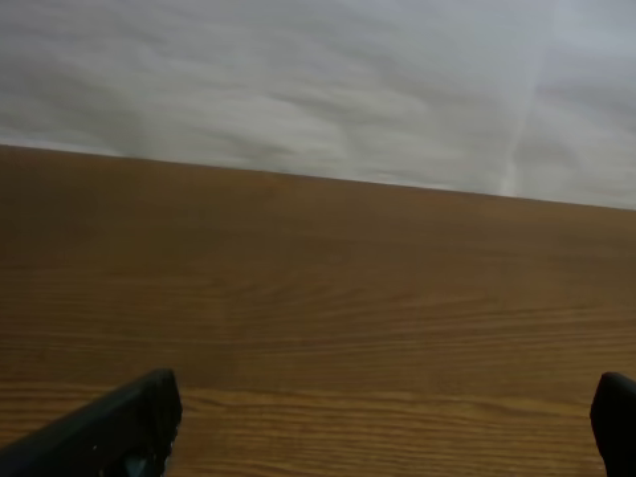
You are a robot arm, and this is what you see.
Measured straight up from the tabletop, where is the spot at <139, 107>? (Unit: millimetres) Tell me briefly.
It's 74 millimeters up.
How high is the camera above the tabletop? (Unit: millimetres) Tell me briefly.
It's 253 millimeters up.
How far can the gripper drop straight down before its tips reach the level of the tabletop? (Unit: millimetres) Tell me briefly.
I'd estimate 174 millimeters.
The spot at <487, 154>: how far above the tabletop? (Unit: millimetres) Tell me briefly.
It's 64 millimeters up.
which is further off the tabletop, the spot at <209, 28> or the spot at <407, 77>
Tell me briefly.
It's the spot at <209, 28>.
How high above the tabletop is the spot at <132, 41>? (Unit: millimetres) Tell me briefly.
It's 158 millimeters up.
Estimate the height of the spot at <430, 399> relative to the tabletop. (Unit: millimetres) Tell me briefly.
Its height is 0 millimeters.
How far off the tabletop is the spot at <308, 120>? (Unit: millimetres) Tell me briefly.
It's 82 millimeters up.
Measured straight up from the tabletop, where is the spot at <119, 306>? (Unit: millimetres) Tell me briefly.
It's 0 millimeters up.
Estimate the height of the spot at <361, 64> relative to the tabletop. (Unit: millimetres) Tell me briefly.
Its height is 165 millimeters.
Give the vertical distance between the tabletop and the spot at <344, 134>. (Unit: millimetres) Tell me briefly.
Its height is 69 millimeters.
